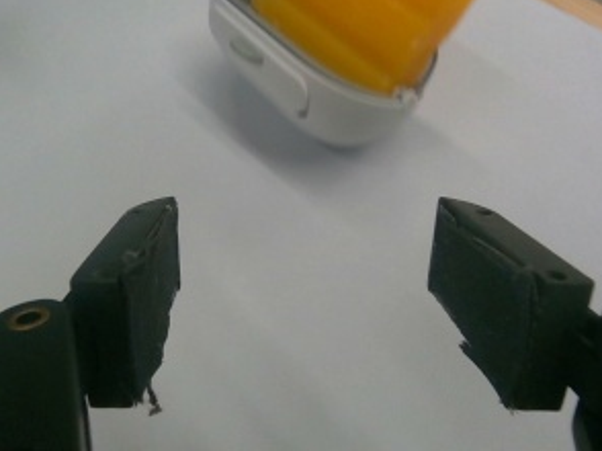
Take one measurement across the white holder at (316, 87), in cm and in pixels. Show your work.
Actual size ≈ 11.6 cm
Edge pixels: (210, 18), (408, 112)
Size in the image = √((408 - 210)² + (112 - 18)²) = 219 px
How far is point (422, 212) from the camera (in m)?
0.231
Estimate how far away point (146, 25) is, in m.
0.311
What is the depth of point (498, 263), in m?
0.076
